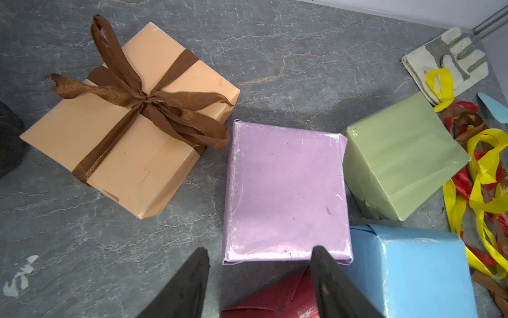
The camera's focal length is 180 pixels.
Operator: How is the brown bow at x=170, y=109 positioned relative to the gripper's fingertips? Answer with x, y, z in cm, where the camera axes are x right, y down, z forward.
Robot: [-9.2, -9.7, 9.6]
